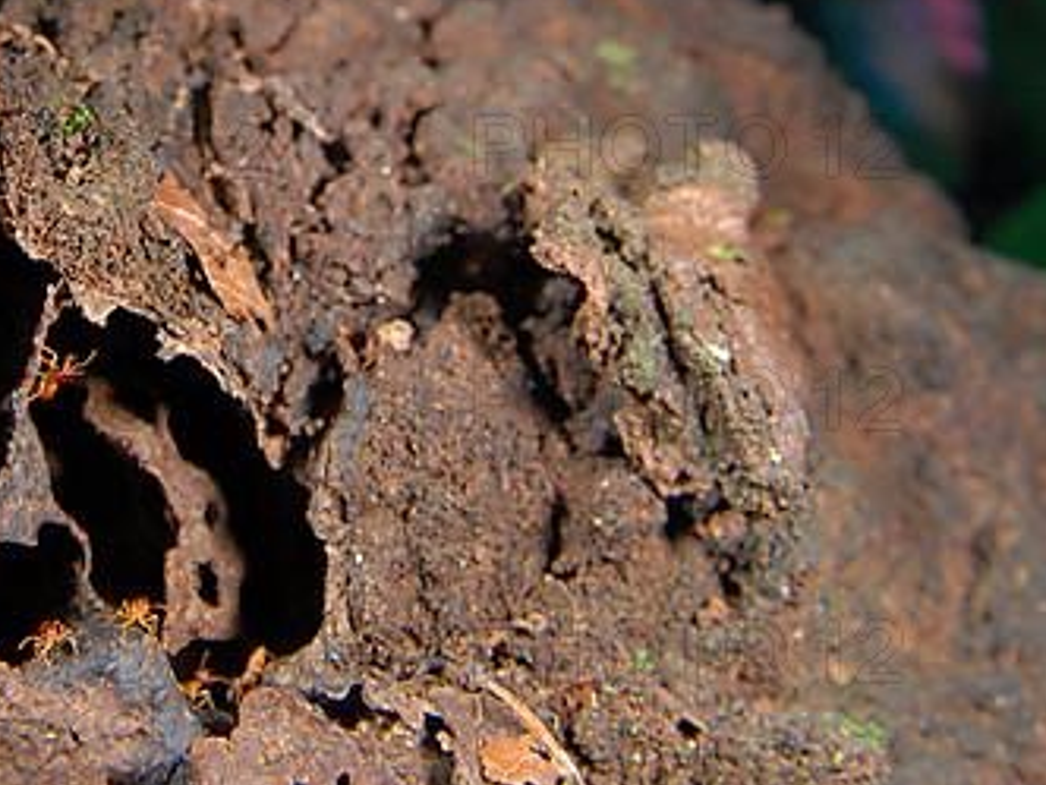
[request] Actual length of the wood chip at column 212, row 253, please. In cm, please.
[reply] 1.6 centimetres
